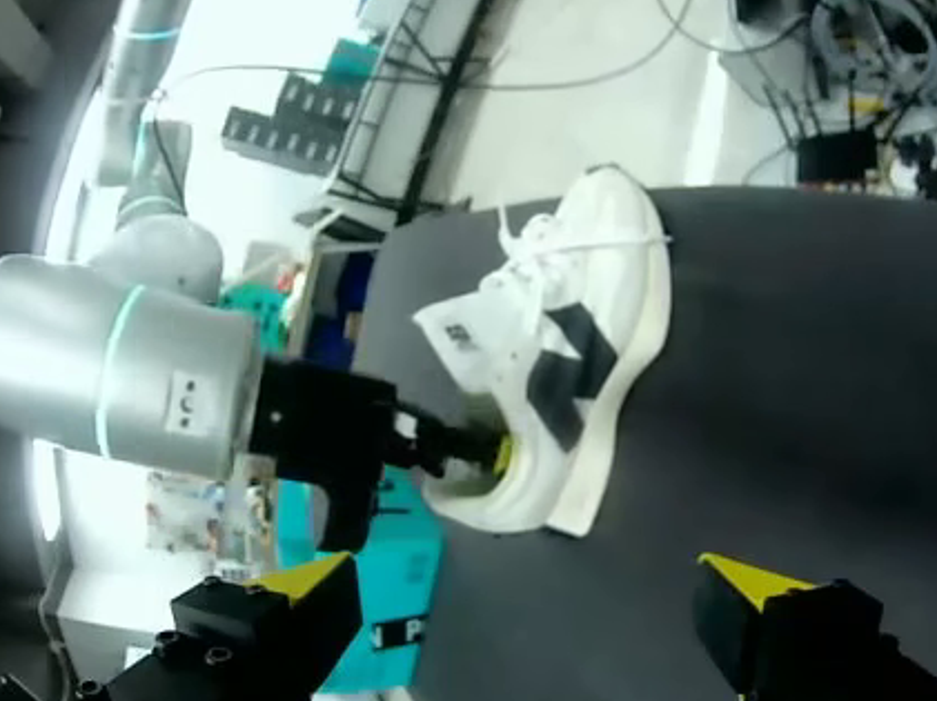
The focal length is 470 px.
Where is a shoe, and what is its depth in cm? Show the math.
Position in the image: (559, 330)
Edges: (436, 305), (633, 383)
Apparent size = sqrt((633 - 436)^2 + (383 - 305)^2) = 212 px
True size ≈ 14.7 cm
Depth = focal length * true size / apparent size = 470 * 14.7 / 212 = 32.6 cm
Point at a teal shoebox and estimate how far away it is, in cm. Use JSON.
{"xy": [401, 553], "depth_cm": 51.8}
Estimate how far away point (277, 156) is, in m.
2.236
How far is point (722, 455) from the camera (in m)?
0.274
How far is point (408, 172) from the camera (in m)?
3.005
